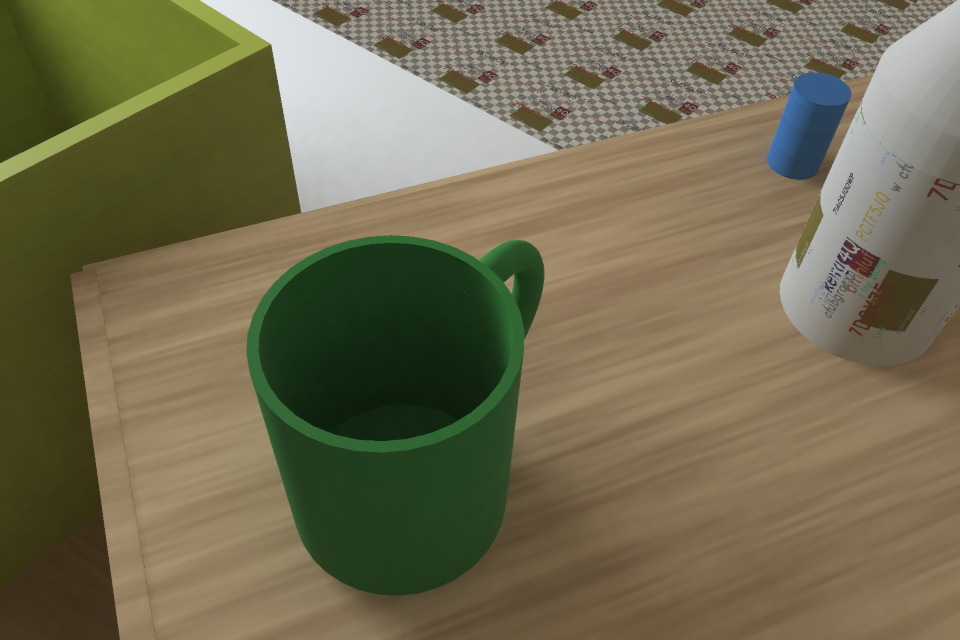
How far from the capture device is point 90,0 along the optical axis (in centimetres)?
47.0

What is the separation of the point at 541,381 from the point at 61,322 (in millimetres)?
221

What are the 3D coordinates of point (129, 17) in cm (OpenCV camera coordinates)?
(-18.5, -16.0, 44.8)

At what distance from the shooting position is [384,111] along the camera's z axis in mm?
713

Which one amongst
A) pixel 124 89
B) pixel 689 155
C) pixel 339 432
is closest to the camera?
pixel 339 432

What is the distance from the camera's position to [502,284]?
0.228 meters

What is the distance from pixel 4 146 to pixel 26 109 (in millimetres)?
32

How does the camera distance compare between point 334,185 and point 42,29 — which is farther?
point 334,185

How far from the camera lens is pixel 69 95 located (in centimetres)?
58.8

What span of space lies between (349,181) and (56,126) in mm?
227

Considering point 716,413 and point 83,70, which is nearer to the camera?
point 716,413

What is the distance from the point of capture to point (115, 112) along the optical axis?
350 mm

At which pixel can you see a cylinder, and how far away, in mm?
[808, 125], 367 mm

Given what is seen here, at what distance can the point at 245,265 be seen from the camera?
34.5 centimetres

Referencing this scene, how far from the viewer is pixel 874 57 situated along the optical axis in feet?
7.654

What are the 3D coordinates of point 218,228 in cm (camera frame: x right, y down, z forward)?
(-13.0, -4.6, 42.3)

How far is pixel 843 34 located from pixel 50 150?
250.3 centimetres

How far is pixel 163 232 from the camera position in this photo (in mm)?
397
